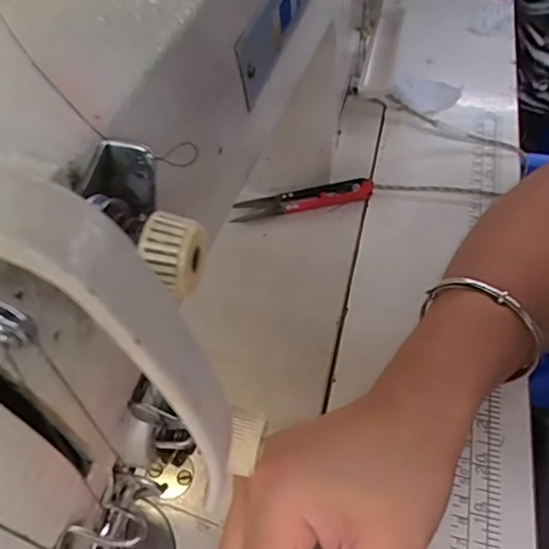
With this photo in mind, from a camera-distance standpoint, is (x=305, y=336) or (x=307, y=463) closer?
(x=307, y=463)

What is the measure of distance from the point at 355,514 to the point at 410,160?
309 millimetres

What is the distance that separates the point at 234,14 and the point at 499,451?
254 millimetres

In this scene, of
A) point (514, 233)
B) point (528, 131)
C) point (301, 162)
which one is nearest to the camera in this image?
point (514, 233)

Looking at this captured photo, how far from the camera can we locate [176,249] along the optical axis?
92mm

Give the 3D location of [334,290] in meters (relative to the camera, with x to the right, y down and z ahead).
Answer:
(0.040, 0.010, 0.355)

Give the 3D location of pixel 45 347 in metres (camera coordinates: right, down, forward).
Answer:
(-0.044, 0.014, 0.102)

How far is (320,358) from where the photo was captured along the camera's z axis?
1.049 ft

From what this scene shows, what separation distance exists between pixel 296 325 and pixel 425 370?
11.2cm

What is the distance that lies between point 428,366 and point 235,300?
0.140 meters

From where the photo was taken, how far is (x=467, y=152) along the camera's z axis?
1.436 ft

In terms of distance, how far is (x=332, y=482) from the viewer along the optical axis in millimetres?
194

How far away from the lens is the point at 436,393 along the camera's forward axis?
23.0cm

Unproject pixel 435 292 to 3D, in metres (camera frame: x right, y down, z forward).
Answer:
(0.088, 0.010, 0.290)

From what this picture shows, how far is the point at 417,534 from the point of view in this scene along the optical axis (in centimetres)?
19.3

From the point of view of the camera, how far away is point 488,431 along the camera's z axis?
0.963ft

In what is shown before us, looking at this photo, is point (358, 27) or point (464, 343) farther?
point (358, 27)

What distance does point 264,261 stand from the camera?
36.2cm

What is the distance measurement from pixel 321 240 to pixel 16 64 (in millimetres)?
285

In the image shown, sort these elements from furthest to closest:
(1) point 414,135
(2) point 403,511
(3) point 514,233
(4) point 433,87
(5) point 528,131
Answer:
1. (5) point 528,131
2. (4) point 433,87
3. (1) point 414,135
4. (3) point 514,233
5. (2) point 403,511

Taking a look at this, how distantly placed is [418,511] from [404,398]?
0.048 m

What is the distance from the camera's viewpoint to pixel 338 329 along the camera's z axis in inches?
13.28
